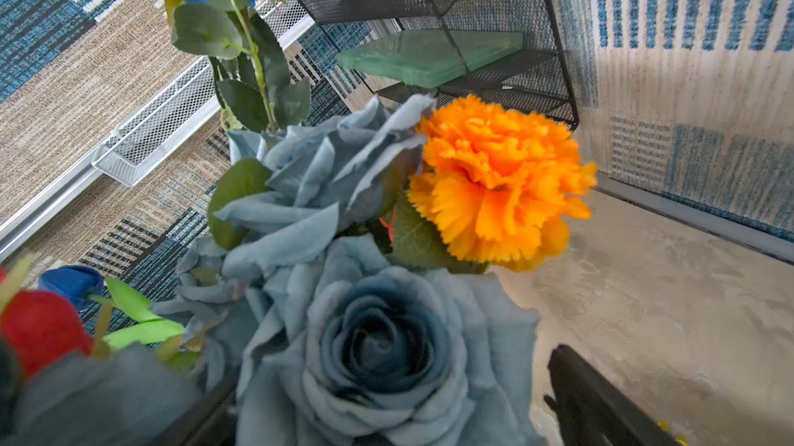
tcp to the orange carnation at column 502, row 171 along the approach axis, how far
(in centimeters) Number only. 1.7
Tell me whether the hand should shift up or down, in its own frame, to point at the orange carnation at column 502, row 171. up
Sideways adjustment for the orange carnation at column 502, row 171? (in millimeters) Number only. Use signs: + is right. +25
